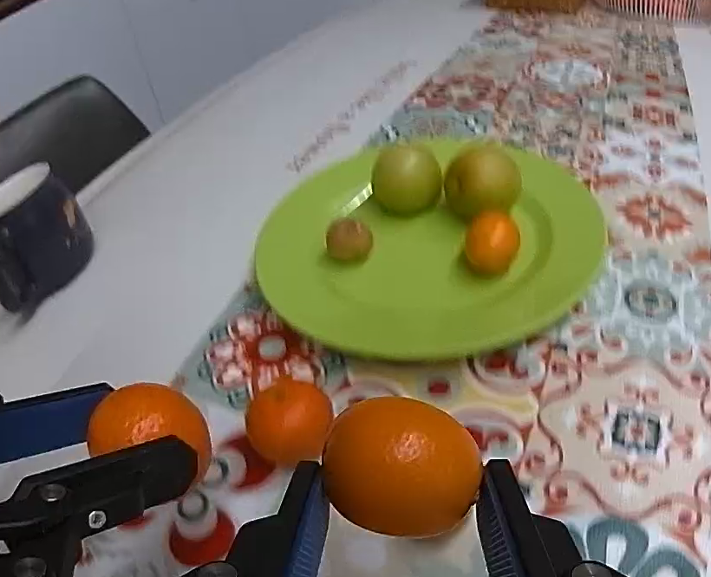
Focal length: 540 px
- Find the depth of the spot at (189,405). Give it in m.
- 0.155 m.
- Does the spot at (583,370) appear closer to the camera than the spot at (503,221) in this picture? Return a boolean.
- True
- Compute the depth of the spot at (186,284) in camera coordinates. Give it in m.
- 0.358 m.
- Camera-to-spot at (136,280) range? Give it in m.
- 0.376 m.
